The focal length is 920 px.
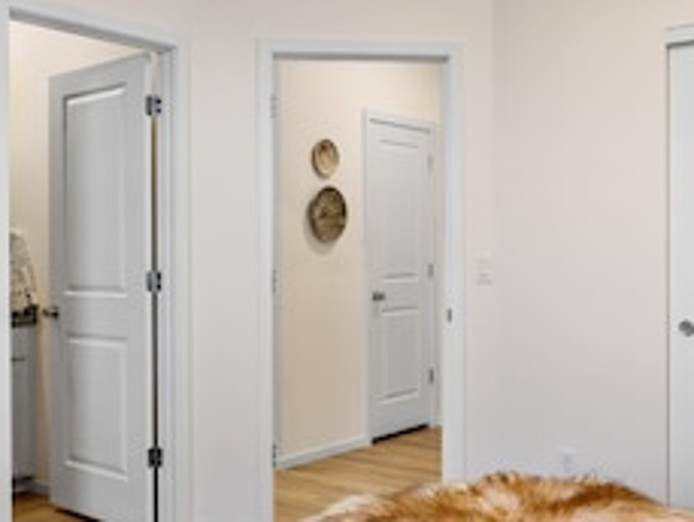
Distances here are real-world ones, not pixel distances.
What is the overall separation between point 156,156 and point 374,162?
89.0 inches

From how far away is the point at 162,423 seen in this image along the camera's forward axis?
12.4 feet

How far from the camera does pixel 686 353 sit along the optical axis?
138 inches

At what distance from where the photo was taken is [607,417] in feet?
12.1

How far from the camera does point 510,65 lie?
3.91 m

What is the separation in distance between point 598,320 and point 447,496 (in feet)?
6.29

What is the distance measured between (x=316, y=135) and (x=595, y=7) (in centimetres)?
210

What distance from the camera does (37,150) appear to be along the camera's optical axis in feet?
15.4

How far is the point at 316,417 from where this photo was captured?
534cm

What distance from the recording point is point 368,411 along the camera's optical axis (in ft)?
18.8

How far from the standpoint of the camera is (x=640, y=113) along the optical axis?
359 centimetres

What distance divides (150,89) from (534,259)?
1.74 metres

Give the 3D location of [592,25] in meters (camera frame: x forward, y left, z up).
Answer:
(3.69, -0.98, 0.94)

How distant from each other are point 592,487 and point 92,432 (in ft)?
8.76

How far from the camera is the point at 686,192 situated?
3.49 metres

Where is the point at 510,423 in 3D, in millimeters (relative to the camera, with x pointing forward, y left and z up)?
(3904, -687, -683)

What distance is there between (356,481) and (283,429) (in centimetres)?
51

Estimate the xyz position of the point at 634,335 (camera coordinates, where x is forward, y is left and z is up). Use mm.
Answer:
(3612, -1117, -288)
